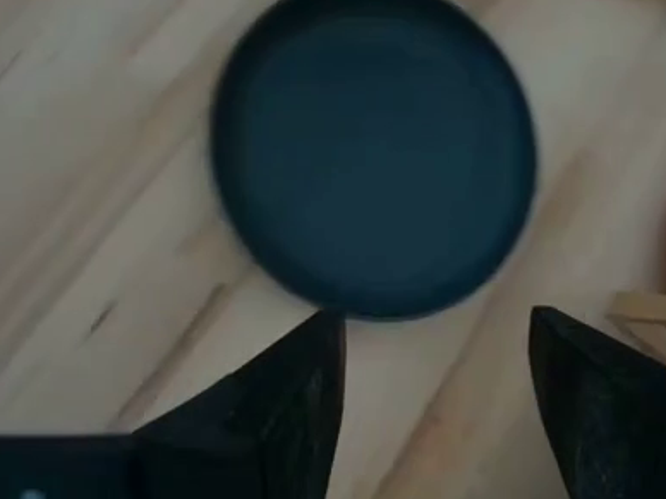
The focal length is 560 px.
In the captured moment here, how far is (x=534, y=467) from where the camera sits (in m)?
0.359

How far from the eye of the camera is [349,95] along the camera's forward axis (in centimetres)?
33.1

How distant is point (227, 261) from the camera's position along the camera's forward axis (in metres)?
0.317

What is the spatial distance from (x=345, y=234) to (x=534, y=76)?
17.4cm

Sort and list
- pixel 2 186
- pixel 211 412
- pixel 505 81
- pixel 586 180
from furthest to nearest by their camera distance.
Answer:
pixel 586 180 > pixel 505 81 > pixel 2 186 > pixel 211 412

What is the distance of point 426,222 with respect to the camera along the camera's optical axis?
34.0 centimetres

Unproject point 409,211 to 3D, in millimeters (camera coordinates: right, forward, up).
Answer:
(48, 338, 23)

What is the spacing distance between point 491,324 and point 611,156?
154 millimetres

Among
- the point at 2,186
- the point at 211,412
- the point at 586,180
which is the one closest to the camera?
the point at 211,412

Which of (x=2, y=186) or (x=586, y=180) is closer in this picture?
(x=2, y=186)

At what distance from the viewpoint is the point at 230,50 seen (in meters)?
0.319

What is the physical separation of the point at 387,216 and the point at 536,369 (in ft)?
0.785

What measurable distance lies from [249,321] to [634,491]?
26.5 cm

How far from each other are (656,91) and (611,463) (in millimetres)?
408

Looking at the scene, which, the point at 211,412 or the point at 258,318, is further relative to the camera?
the point at 258,318

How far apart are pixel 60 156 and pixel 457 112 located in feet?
0.739

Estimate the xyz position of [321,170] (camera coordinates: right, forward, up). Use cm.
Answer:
(-0.5, 32.6, 4.6)

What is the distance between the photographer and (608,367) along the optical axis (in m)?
0.074

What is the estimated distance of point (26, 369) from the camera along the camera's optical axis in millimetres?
293

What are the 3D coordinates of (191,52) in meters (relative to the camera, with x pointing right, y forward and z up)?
(-0.077, 0.314, 0.109)

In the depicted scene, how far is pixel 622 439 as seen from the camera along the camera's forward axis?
70 millimetres

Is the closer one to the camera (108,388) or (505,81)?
(108,388)

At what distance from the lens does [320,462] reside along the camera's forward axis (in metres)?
0.086
